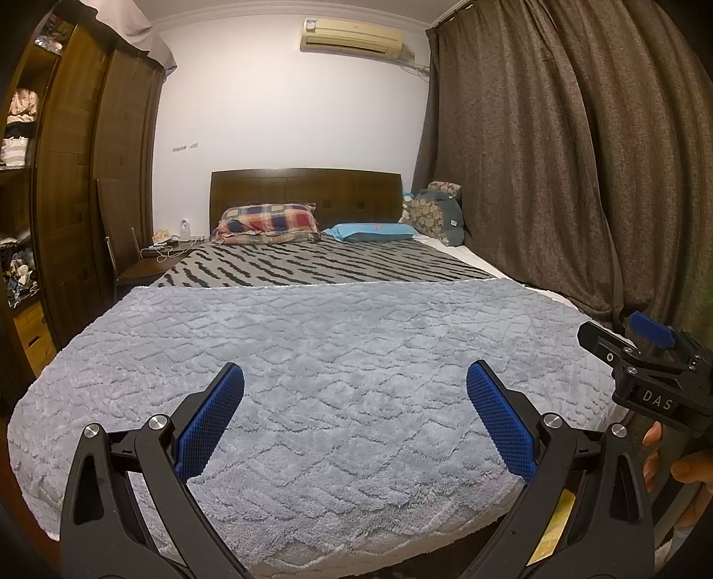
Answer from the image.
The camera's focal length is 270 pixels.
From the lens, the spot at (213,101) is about 60.3 in away.
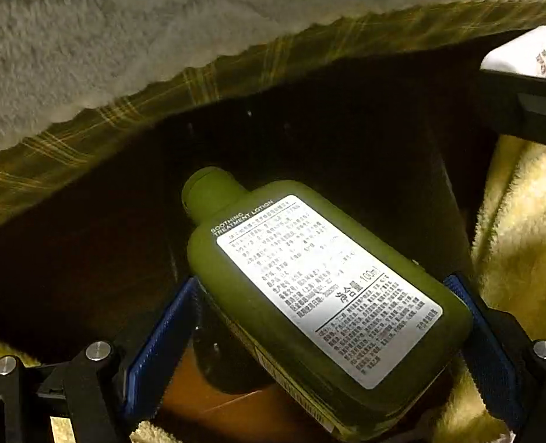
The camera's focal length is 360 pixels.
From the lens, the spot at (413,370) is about 3.0 in away.
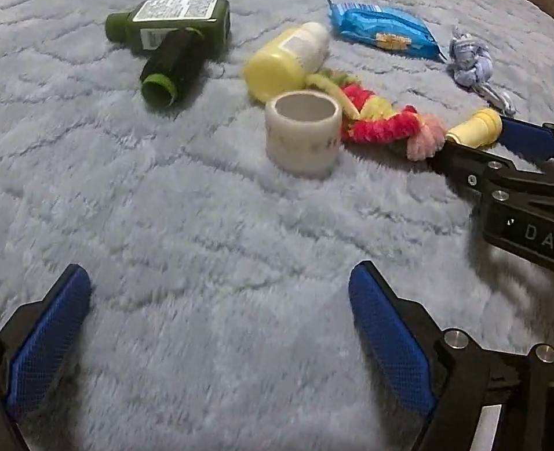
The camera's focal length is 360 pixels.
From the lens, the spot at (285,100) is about 6.1 in away.
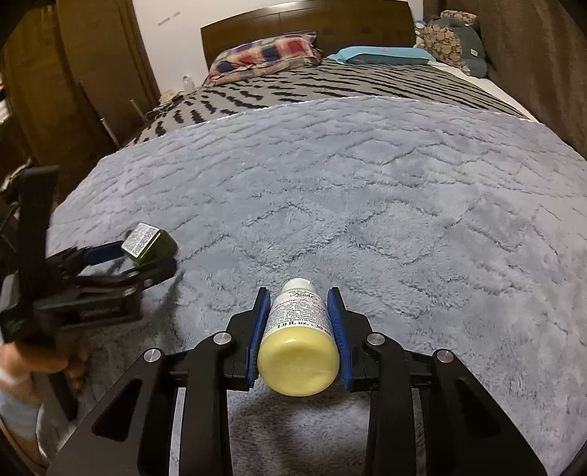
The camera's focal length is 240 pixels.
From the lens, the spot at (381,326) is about 4.8 in away.
